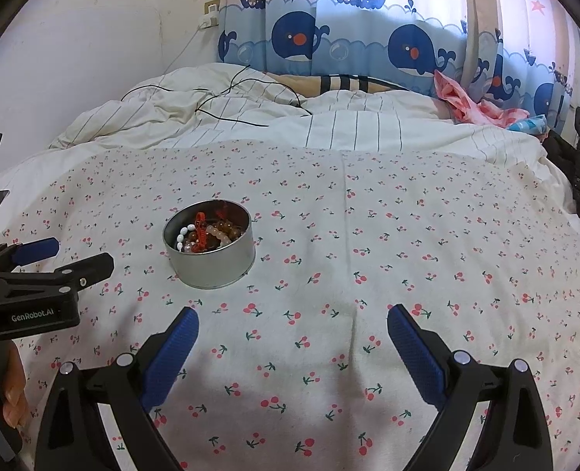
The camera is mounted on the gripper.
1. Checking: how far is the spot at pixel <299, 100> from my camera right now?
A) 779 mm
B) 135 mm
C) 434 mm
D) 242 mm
A)
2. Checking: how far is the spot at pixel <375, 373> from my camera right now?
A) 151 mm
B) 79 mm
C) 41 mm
A)
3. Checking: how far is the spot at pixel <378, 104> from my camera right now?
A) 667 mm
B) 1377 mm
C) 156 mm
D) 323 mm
A)
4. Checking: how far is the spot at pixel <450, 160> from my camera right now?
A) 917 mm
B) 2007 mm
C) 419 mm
C)
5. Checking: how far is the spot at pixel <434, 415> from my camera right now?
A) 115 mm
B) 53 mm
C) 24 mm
A)
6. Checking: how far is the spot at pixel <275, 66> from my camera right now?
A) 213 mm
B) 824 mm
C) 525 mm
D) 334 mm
B)
